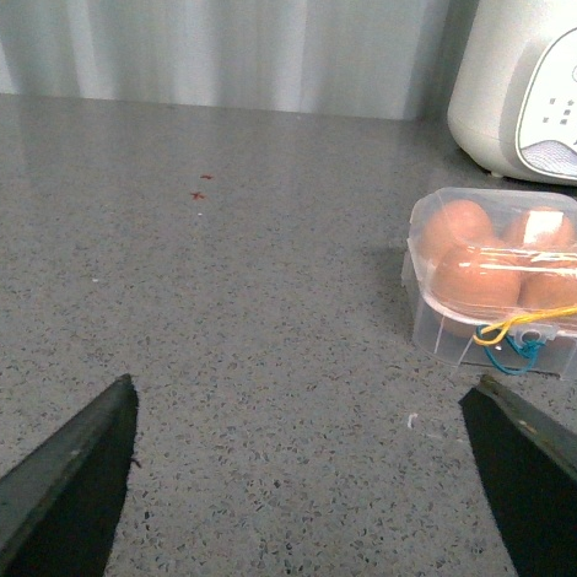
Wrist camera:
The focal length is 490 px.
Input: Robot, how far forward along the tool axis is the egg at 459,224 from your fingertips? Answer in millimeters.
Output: 181 millimeters
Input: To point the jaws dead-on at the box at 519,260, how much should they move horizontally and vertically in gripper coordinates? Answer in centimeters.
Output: 12.1 centimeters right and 3.8 centimeters down
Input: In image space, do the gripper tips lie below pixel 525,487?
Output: no
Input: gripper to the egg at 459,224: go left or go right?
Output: right
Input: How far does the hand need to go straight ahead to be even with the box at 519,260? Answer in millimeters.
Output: 136 millimeters
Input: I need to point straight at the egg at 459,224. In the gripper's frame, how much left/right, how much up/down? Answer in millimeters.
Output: 107 millimeters right and 37 millimeters down
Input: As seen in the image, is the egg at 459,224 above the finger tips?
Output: yes
